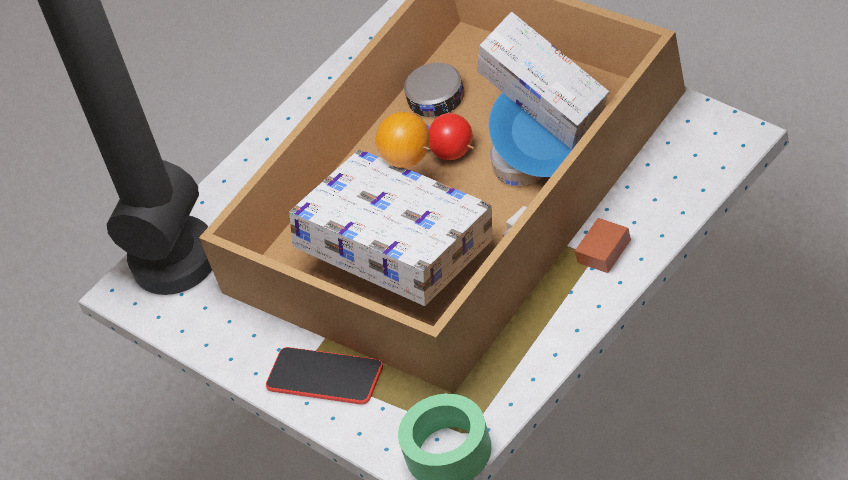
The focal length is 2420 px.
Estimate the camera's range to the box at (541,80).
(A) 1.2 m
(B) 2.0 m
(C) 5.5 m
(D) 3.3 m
D
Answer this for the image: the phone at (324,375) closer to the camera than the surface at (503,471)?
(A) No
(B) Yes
B
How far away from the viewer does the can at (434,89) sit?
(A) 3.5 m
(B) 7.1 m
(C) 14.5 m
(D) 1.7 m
A
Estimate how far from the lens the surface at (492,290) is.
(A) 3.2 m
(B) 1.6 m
A
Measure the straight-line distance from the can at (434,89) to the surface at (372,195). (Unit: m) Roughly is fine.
0.3 m
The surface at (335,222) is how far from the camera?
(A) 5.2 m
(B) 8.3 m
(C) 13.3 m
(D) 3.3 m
D
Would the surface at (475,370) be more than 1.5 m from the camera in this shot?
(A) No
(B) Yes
B
